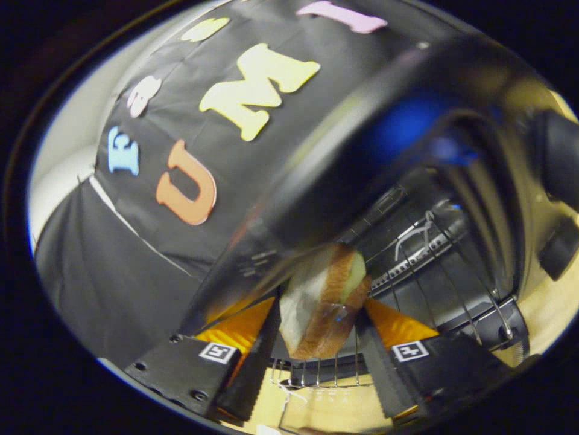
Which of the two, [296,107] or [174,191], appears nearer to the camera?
[296,107]

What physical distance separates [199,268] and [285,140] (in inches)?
26.08

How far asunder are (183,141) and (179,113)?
0.144 metres

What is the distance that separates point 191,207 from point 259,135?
14.89 inches

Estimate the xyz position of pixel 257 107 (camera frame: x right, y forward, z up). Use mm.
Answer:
(-110, 482, 371)

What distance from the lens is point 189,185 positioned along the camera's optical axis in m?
0.622

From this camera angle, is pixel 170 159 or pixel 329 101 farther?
pixel 170 159

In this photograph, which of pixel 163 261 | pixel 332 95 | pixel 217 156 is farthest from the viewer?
pixel 163 261

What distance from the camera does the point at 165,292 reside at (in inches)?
25.94

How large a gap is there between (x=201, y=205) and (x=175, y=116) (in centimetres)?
41.7

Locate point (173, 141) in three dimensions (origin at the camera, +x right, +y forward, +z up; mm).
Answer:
(-449, 575, 319)

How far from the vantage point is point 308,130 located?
47.9 cm

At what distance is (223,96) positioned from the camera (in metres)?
0.484

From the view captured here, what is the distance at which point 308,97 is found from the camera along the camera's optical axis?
43.9 cm

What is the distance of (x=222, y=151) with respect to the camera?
1.819ft

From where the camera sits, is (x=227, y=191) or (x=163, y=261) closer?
(x=227, y=191)

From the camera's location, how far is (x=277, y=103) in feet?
1.525

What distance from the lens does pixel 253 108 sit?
486 mm

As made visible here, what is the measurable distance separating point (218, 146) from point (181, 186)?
22.7 centimetres

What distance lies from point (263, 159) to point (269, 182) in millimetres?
80

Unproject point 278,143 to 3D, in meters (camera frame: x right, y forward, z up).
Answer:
(-0.036, 0.512, 0.237)

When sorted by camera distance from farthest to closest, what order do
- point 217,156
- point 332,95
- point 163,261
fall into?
point 163,261
point 217,156
point 332,95

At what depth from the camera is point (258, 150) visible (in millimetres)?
531
